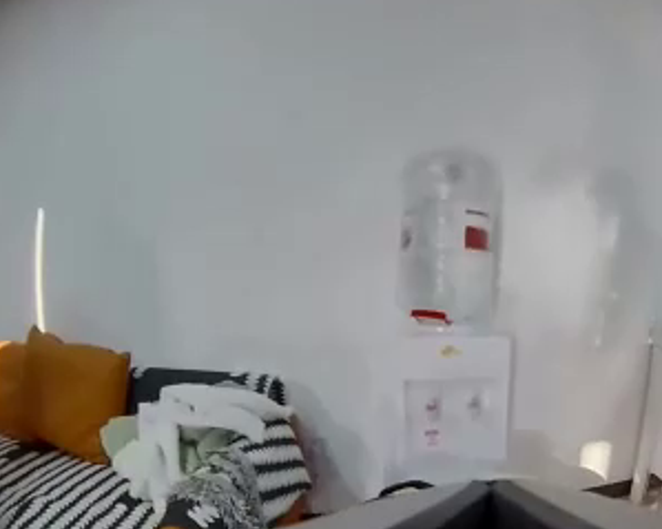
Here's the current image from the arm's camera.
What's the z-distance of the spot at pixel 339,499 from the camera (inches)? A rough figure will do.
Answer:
roughly 41 in
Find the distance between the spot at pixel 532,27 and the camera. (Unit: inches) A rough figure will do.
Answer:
roughly 39 in
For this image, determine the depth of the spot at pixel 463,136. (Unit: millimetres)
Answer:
roughly 1025 mm
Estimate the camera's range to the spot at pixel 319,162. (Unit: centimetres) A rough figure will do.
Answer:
roughly 111 cm
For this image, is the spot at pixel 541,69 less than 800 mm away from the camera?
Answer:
no
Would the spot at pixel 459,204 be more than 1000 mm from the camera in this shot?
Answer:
no
